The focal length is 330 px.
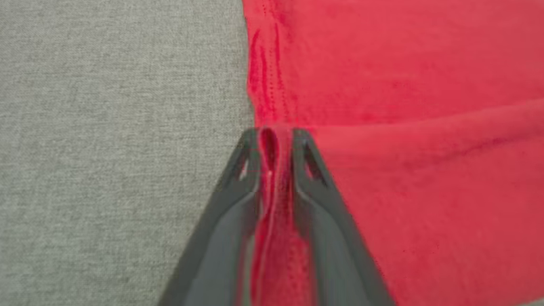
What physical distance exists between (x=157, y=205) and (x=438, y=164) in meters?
0.110

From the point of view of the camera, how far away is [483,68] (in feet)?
0.534

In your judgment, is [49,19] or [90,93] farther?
[49,19]

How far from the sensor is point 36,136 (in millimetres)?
133

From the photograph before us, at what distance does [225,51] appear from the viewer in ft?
0.521

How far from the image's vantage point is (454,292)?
11.6 centimetres

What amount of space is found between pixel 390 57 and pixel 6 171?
0.573 feet

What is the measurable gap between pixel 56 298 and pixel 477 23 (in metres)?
0.231

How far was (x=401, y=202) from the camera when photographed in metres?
0.128

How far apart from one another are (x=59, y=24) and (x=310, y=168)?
15.7 centimetres

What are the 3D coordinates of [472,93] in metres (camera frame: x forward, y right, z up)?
(0.154, 0.094, 0.028)

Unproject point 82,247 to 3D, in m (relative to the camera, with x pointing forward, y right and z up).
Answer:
(0.115, -0.065, -0.032)

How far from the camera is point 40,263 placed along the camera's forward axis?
112mm

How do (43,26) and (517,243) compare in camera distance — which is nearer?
(517,243)

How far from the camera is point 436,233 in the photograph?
124 mm

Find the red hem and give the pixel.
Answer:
(276, 207)

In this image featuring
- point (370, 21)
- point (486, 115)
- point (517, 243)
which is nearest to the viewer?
point (517, 243)

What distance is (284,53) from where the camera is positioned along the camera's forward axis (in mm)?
157
